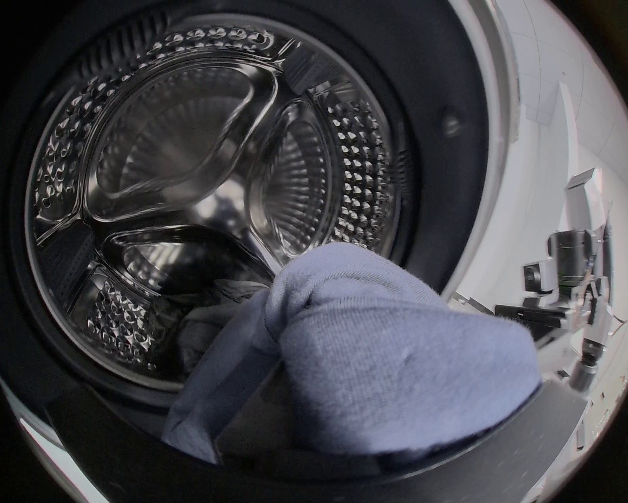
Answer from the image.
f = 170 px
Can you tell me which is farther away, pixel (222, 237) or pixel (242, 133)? Pixel (222, 237)
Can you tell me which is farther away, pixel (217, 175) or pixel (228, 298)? Pixel (228, 298)
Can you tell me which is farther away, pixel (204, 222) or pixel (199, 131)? Pixel (204, 222)
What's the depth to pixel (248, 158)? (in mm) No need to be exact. 241 millimeters
